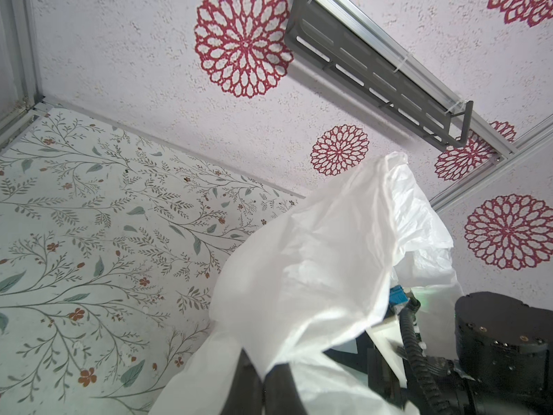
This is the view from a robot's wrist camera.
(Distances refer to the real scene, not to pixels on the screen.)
What's the as-the-crow-flies distance from the spot at pixel (12, 116) to the spot at pixel (163, 211)?
=> Looks like 13.4 in.
The spot at pixel (38, 370) to the spot at pixel (275, 196), how far?
=> Looks like 21.5 in.
Depth reading at the spot at pixel (17, 66)?
=> About 16.3 in from the camera.
Measured from the camera, is the spot at pixel (275, 196) farther than the spot at pixel (163, 211)? True or false?
=> True.
Which would the camera see as farther away: the spot at pixel (50, 113) or the spot at pixel (38, 370)?
=> The spot at pixel (50, 113) is further.
From where this photo was taken, how far away is the spot at pixel (270, 155)?
=> Estimated at 26.4 in.
Please tell me the depth of the spot at pixel (12, 116) as seen from the camera.
=> The camera is 16.7 in from the spot at pixel (12, 116).
